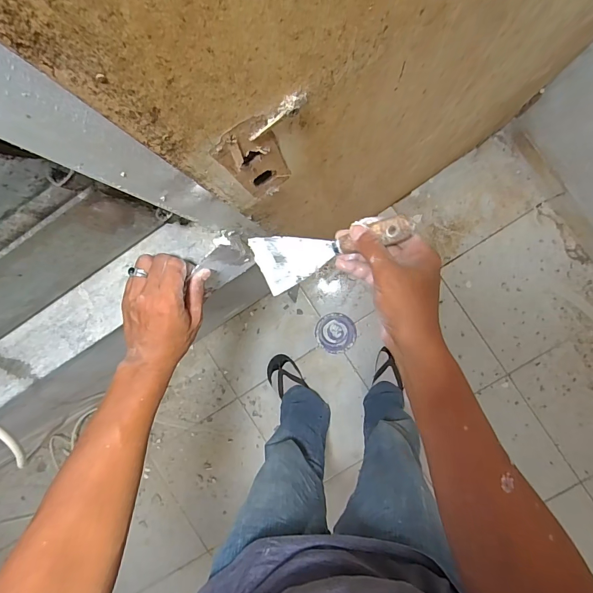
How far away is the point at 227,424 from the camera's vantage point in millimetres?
1334

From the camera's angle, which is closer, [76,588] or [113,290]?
[76,588]

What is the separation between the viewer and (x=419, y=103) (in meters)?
0.40

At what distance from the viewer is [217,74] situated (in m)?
0.17

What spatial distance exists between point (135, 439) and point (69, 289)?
21.4 cm

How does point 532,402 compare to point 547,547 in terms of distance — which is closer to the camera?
point 547,547

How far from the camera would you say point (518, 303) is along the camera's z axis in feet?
3.93

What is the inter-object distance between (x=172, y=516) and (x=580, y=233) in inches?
65.90

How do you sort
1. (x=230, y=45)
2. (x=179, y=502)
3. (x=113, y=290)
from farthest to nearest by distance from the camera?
(x=179, y=502) → (x=113, y=290) → (x=230, y=45)

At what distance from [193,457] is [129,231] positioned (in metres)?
1.17

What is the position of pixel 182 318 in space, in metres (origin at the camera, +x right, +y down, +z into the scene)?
(-0.124, 0.023, 0.398)

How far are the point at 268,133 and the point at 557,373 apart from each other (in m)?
1.32

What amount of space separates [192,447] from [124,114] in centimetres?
137.4

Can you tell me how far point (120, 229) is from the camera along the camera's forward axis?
1.268 feet

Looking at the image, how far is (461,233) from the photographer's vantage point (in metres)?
1.20

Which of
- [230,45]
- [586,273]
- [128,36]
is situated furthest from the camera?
[586,273]

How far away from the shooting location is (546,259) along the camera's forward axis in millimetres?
1177

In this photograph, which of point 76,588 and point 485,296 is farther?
point 485,296

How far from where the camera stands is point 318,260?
40.1 cm

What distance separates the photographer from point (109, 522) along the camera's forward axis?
1.062 ft

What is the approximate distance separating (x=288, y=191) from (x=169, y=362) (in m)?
0.23

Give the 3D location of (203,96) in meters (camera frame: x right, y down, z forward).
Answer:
(-0.046, -0.099, 0.181)

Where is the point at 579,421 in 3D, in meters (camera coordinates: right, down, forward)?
(0.904, 0.400, 1.184)
